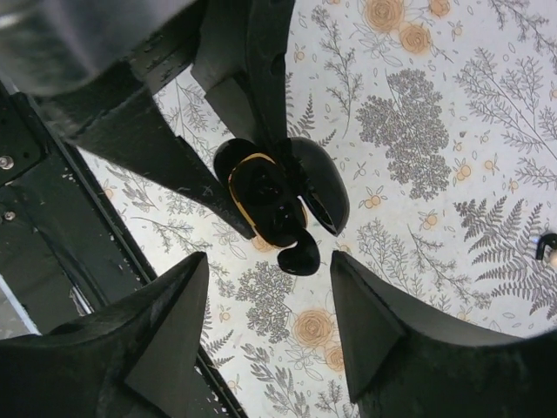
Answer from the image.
<question>How far does the camera sit from the spot at [453, 191] (meters)?</question>
<answer>0.384 meters</answer>
<question>Quick one: depth of the spot at [69, 91] (meters)?</question>
<answer>0.075 meters</answer>
<question>So how far away from us is the spot at [0, 269] in this picture (meters)?</question>
<answer>0.378 meters</answer>
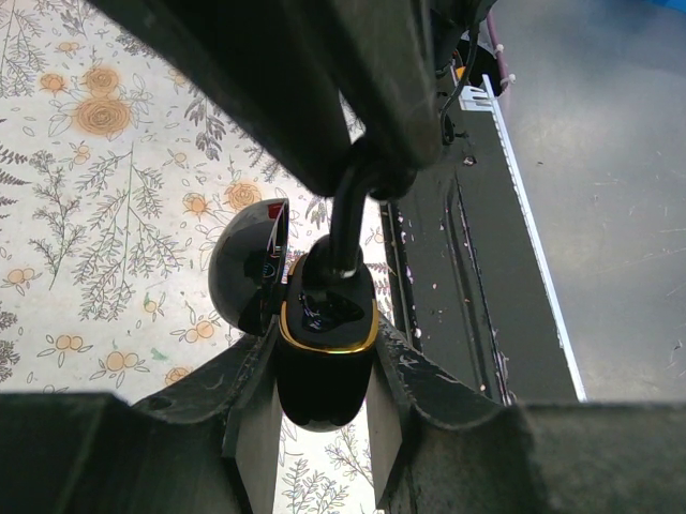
<question>How far does the camera sit from the spot at [553, 280] (meters)?</question>
<answer>0.397 meters</answer>
<question>Quick one: depth of the spot at [501, 127] (meters)?</question>
<answer>0.468 meters</answer>
<question>So how far away from us is the spot at [165, 168] in this picture (meters)?</question>
<answer>0.372 meters</answer>
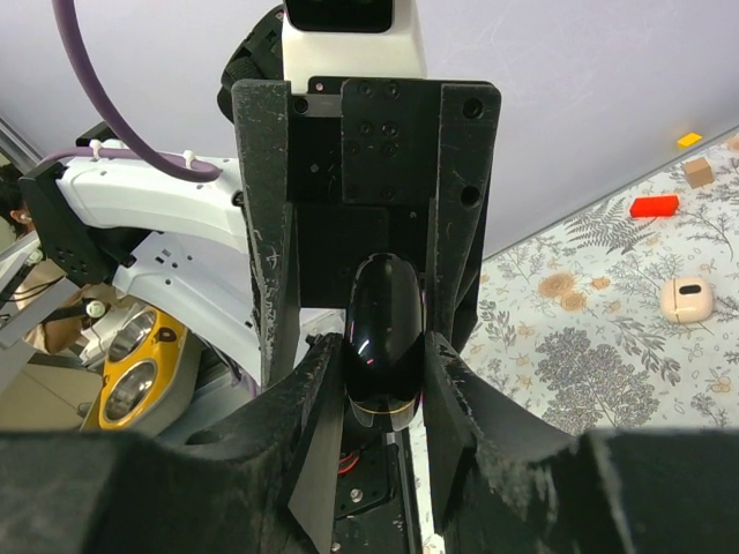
<question>How far does the camera sit from the spot at [378, 256] (meters)?</question>
<answer>0.155 meters</answer>
<question>Quick one: depth of the spot at [567, 317] (meters)?</question>
<answer>0.569 meters</answer>
<question>So how far away from us is the spot at [104, 300] in this picture (meters)?</question>
<answer>1.387 meters</answer>
